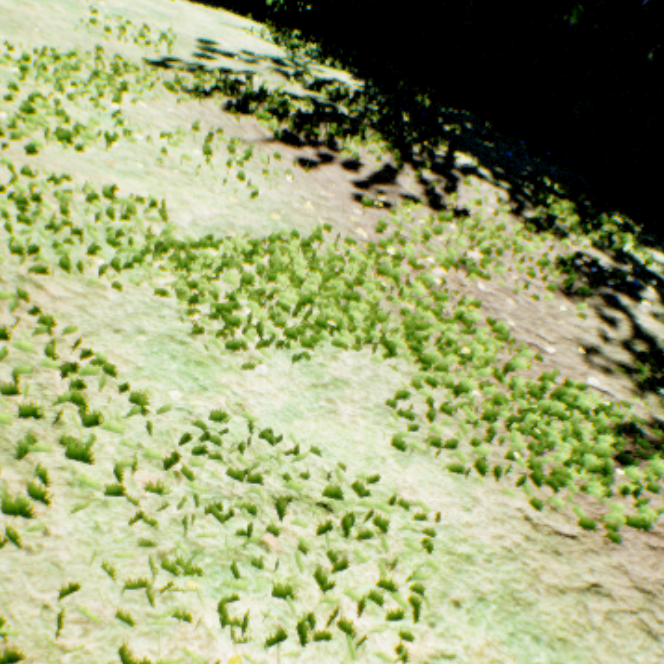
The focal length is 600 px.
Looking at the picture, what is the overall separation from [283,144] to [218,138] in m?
1.24

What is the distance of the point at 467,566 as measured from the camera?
283 cm

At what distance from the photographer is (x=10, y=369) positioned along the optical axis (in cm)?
286

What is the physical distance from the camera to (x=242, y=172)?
238 inches

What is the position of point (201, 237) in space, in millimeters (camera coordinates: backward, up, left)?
(-4648, 699, 1014)

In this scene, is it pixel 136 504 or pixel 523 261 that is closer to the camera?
pixel 136 504

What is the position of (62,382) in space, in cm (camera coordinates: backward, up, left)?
(-293, -26, 139)

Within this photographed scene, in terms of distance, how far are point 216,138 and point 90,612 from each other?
604 cm

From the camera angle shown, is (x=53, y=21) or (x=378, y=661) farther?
(x=53, y=21)

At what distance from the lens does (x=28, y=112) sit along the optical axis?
573 centimetres

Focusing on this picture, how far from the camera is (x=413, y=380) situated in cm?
402

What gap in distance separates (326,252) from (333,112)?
4.81 meters

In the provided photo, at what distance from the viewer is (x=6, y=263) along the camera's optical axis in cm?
357

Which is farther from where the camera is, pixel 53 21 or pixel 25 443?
pixel 53 21

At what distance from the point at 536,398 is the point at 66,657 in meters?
3.48

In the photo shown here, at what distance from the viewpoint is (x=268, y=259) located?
15.5 ft

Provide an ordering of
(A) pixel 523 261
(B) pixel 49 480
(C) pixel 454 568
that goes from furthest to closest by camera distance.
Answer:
1. (A) pixel 523 261
2. (C) pixel 454 568
3. (B) pixel 49 480

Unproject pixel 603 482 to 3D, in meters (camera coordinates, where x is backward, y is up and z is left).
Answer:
(-3.58, -0.91, -1.58)

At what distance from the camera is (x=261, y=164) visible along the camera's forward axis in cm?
673

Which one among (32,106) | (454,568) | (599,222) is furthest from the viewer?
(599,222)

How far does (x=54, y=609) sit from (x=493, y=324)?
163 inches

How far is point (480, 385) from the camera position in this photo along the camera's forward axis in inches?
167

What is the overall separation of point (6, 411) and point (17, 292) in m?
1.11
